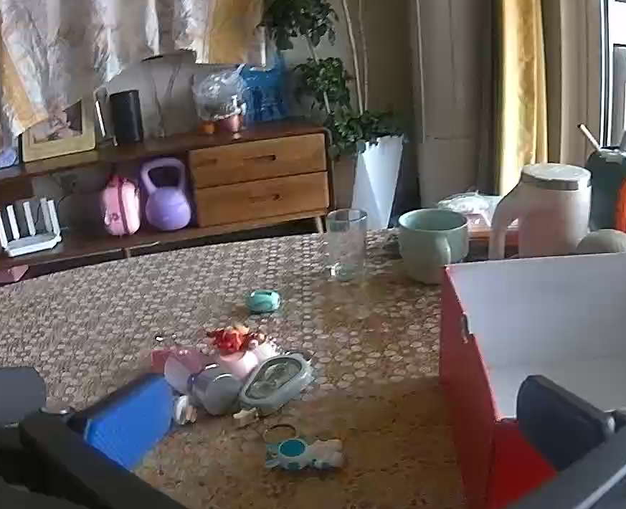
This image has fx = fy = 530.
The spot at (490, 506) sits 269 mm from the camera.
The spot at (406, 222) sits 669 mm from the camera.
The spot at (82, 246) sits 1912 mm from the camera.
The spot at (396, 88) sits 2058 mm from the camera.
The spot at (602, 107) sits 1636 mm from the camera.
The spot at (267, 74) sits 2060 mm from the camera.
